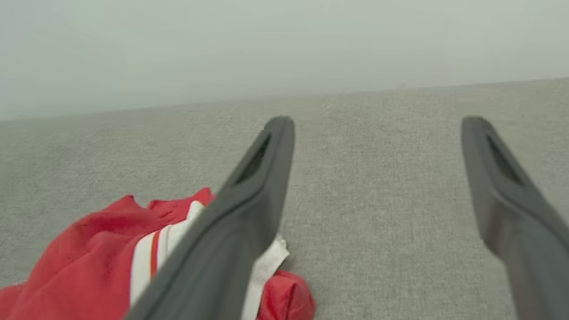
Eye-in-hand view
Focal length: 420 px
Which is farther out, point (325, 238) or the garment @ (83, 290)?
Point (325, 238)
what depth is point (226, 319) at
A rough figure will do. Don't use digits.
Seven centimetres
Need depth of point (76, 294) from the camera. A rough figure will do. Don't use digits.
Twenty-four centimetres
Point (326, 284) from point (20, 85), distance? A rough figure will do. Don't use digits.
Seventy-seven centimetres
Okay, point (20, 85) versus point (326, 284): which one's closer to the camera?
Point (326, 284)
is point (507, 187) further away than 10 centimetres from cam
Answer yes or no.
No
Please tell me the depth of point (476, 299) as seen from the camera. A rough figure will do. Don't use digits.
Twenty-four centimetres
